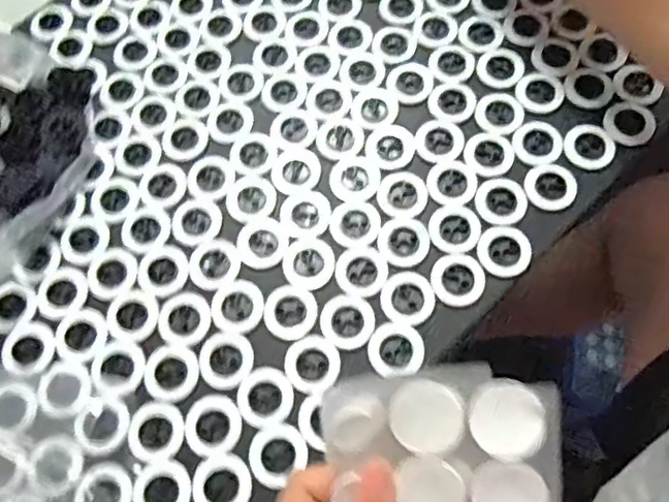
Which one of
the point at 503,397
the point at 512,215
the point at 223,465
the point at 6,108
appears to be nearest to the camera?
the point at 503,397

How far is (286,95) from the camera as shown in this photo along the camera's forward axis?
1.306ft

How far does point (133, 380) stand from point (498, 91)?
10.56 inches

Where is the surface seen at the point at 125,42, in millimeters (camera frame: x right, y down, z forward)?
(-136, -136, 420)

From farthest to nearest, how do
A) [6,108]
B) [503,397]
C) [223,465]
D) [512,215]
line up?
1. [6,108]
2. [512,215]
3. [223,465]
4. [503,397]

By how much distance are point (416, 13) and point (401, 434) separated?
28.2 cm

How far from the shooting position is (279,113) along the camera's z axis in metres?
0.392

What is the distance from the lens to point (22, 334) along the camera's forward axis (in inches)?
13.56

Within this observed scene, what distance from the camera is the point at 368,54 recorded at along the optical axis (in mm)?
407

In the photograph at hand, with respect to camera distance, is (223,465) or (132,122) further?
(132,122)

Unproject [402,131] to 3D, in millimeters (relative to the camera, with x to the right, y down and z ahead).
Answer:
(40, -71, 382)

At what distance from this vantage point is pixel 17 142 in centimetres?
38.6

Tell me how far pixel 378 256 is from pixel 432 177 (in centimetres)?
5.9

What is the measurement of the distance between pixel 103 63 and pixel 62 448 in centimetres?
23.9

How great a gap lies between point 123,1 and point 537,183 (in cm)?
29.7

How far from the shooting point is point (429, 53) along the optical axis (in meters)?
0.406

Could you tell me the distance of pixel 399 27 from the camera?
41.6cm

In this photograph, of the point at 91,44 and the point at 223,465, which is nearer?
the point at 223,465

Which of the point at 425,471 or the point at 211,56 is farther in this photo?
the point at 211,56

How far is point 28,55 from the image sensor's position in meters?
0.419

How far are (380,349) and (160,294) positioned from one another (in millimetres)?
123

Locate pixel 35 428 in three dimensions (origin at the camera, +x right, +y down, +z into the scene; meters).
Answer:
(-0.149, 0.089, 0.322)

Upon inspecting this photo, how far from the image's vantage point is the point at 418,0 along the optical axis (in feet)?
1.385
